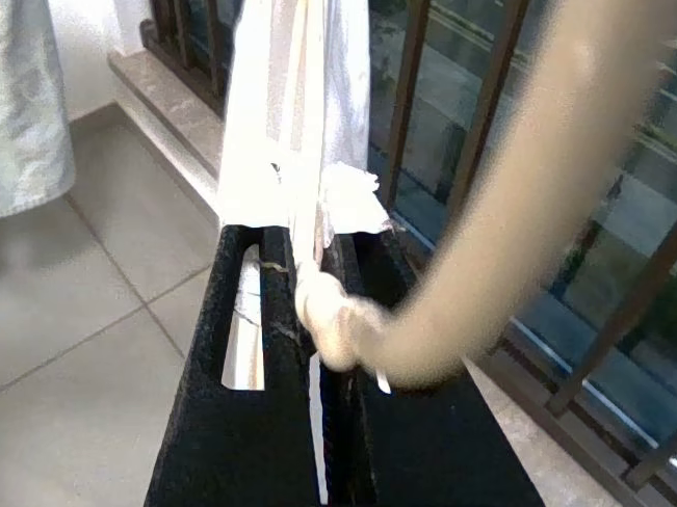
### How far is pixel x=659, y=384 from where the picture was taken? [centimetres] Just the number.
85.9

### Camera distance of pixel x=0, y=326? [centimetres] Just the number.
140.0

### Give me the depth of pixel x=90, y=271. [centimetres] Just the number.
147.6

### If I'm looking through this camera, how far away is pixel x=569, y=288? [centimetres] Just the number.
90.0

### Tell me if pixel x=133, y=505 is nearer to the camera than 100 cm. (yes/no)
No.

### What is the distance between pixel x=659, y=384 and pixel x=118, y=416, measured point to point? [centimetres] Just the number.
93.2

